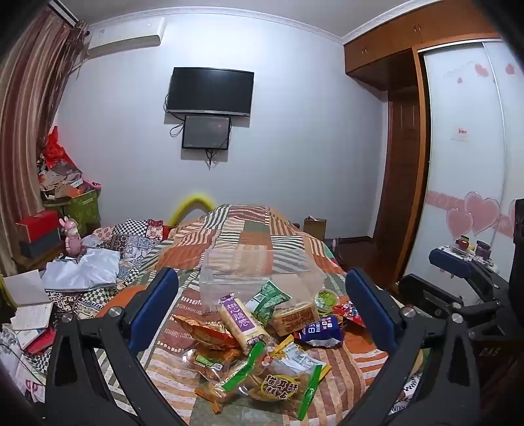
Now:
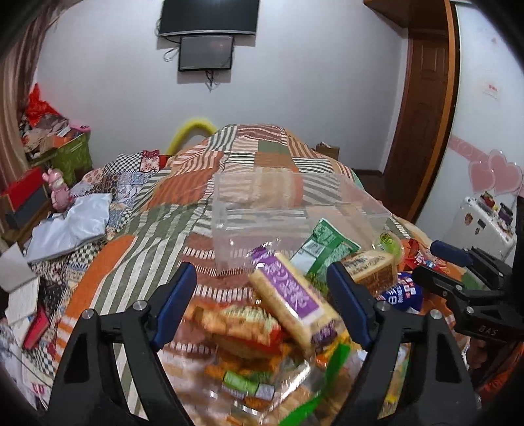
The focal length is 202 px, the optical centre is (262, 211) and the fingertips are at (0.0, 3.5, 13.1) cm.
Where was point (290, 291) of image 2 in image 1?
[239, 318]
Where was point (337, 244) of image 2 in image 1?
[274, 295]
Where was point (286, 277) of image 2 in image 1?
[238, 311]
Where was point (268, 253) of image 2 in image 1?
[230, 298]
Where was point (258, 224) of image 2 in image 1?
[234, 284]
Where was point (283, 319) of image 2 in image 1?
[233, 333]
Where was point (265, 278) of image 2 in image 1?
[226, 310]
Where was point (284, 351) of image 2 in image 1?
[234, 353]
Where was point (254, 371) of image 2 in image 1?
[214, 358]
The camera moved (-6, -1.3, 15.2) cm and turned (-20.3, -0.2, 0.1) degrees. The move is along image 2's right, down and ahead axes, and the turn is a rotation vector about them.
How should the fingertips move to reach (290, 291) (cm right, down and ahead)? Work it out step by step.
In image 1: (239, 318)
Lens distortion: too large to triangulate
Estimated depth ≈ 16.9 cm
Right of the camera ≈ 2.5 cm
Down from the camera ≈ 7.1 cm
From the fingertips = (right, down, depth) - fingertips = (2.5, 7.1, 16.9) - (0.0, 3.5, 13.1) = (2.5, 3.6, 3.8) cm
Between the fingers? no
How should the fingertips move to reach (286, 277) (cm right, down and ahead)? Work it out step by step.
In image 1: (238, 311)
Lens distortion: too large to triangulate
Estimated depth ≈ 18.1 cm
Right of the camera ≈ 2.2 cm
Down from the camera ≈ 6.1 cm
From the fingertips = (right, down, depth) - fingertips = (2.2, 6.1, 18.1) - (0.0, 3.5, 13.1) = (2.2, 2.6, 5.0) cm
Between the fingers? no
